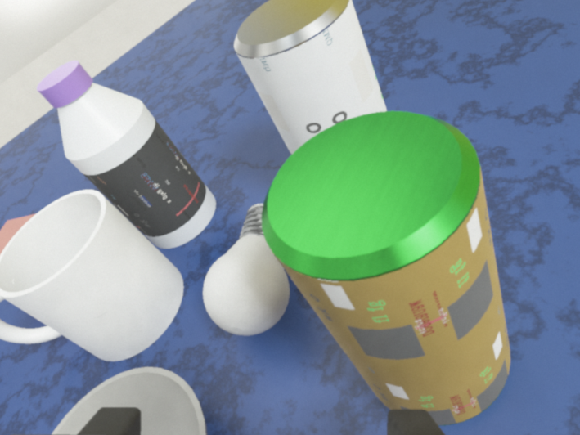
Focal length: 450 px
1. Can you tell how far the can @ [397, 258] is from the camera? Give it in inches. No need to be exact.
4in
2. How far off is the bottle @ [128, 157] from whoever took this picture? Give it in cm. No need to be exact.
29cm
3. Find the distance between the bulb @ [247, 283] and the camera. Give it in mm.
231mm
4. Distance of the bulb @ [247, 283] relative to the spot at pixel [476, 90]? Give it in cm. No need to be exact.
22cm
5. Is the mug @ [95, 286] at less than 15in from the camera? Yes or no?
Yes
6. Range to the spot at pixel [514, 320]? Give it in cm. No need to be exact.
21cm
